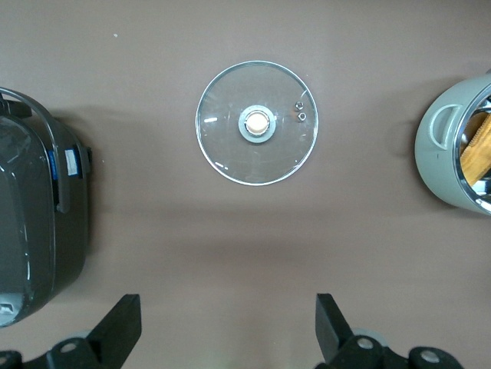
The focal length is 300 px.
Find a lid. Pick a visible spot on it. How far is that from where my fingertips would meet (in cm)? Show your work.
Where the fingertips would meet: at (229, 300), depth ≈ 16.4 cm
Lid: at (256, 114), depth ≈ 54.3 cm
Forward = object depth − fingertip depth = 54.3 − 16.4 = 37.9 cm
Right of the fingertips ≈ 2.6 cm
Down from the fingertips ≈ -19.5 cm
Straight-line distance = √(forward² + right² + down²) = √(37.9² + 2.6² + (-19.5)²) = 42.7 cm
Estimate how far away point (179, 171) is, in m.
0.61
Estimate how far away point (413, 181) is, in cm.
60.1
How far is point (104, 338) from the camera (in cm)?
11.4
